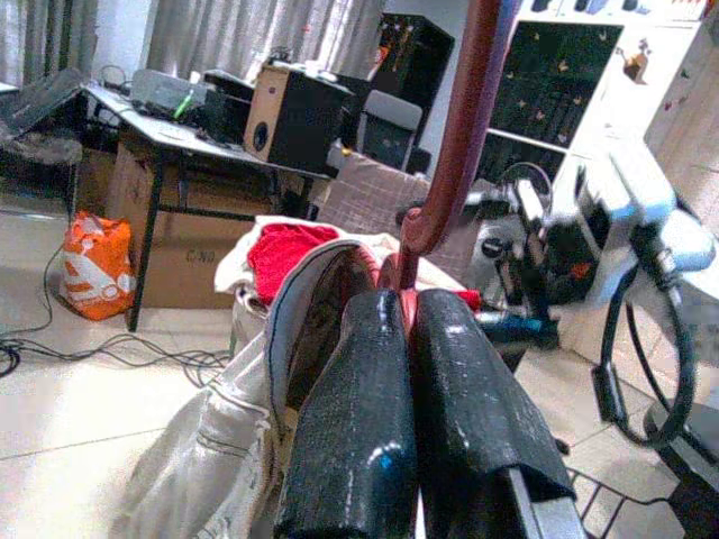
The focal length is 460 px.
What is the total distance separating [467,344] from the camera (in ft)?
0.236

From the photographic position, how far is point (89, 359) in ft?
4.446

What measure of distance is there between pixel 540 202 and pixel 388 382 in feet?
0.889

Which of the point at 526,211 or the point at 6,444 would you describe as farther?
the point at 6,444

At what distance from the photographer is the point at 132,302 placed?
1597mm

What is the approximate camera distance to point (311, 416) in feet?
0.207

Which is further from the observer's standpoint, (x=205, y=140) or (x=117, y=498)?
(x=205, y=140)

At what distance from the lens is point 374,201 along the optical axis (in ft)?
3.513

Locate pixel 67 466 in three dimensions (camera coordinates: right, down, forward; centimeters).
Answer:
(-67.1, 45.3, 103.0)

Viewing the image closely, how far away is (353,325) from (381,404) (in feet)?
0.068

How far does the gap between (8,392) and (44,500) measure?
0.350 metres

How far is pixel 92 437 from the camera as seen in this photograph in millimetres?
1115

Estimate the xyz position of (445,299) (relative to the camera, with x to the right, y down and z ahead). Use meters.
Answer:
(0.016, 0.006, 0.088)

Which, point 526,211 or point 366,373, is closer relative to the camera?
point 366,373

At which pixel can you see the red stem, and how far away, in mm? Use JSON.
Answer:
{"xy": [449, 147], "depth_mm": 75}

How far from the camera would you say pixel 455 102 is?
7.3cm

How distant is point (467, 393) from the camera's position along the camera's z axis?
0.204 feet

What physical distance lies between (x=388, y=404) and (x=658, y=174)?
0.242m
